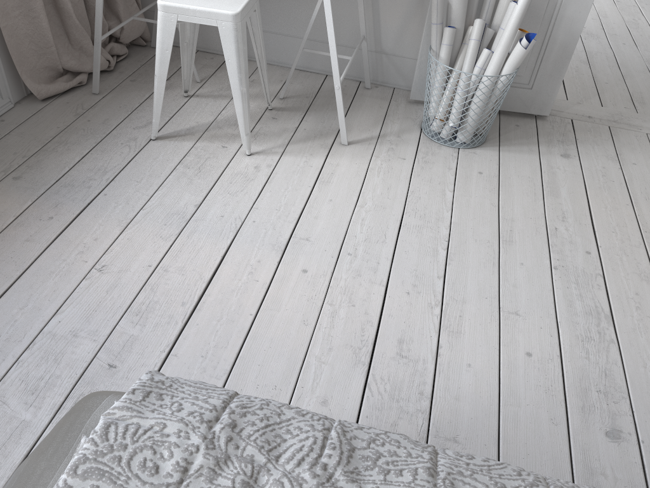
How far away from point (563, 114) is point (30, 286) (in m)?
2.43

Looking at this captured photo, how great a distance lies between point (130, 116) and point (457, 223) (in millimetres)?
1419

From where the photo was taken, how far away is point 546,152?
2468 millimetres

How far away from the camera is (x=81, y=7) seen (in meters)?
2.42

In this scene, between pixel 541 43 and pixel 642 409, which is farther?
pixel 541 43

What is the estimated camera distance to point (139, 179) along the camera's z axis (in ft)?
6.71

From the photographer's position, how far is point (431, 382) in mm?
1492

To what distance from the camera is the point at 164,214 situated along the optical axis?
191 centimetres

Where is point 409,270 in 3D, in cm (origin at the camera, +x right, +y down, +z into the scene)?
(27, 9, 181)

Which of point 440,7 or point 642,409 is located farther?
point 440,7

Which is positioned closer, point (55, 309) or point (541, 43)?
point (55, 309)

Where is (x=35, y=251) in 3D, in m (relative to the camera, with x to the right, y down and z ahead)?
(-0.88, 0.03, 1.72)

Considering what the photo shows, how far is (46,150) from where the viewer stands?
213cm

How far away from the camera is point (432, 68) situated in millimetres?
2279

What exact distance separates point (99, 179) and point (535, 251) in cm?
156

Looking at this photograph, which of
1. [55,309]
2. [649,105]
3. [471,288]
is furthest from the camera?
[649,105]

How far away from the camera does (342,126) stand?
231 centimetres

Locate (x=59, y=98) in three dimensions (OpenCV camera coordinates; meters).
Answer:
(-1.15, -0.62, 2.44)

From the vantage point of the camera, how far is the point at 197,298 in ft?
5.37

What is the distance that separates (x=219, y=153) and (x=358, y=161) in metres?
0.56

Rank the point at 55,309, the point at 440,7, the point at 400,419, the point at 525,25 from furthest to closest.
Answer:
the point at 525,25 → the point at 440,7 → the point at 55,309 → the point at 400,419

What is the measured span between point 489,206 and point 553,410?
0.87 metres

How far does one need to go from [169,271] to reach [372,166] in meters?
0.94
